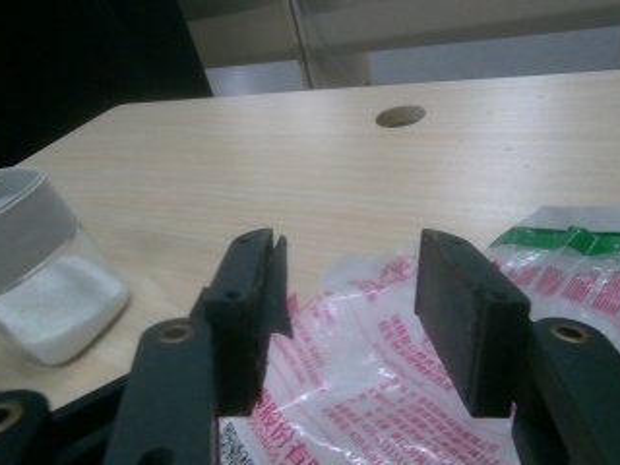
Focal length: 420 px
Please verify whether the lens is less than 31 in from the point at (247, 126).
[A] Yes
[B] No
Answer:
[A] Yes
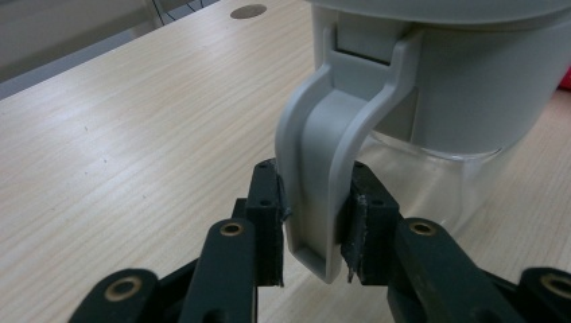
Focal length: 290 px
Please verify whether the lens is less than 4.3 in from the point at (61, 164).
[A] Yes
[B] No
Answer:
[B] No
